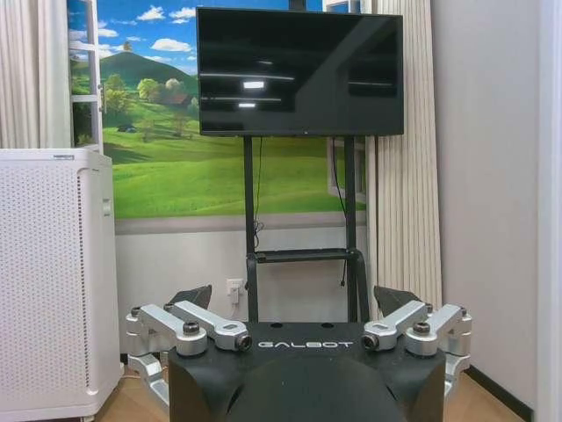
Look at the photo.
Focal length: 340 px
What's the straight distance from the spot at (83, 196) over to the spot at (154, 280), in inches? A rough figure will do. The spot at (83, 196) and the spot at (154, 280) are 27 in apart.
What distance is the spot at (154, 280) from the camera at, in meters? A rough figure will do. Measured from the camera, the spot at (154, 280) is 1.81 m away.
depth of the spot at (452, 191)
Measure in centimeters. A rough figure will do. The camera is separated from the spot at (452, 191) by 171 cm.
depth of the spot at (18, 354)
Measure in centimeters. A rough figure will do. From the viewpoint of this photo, the spot at (18, 354) is 126 cm away.
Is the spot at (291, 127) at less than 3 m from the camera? yes
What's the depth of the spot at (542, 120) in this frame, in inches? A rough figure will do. Looking through the camera, the spot at (542, 120) is about 46 in away.
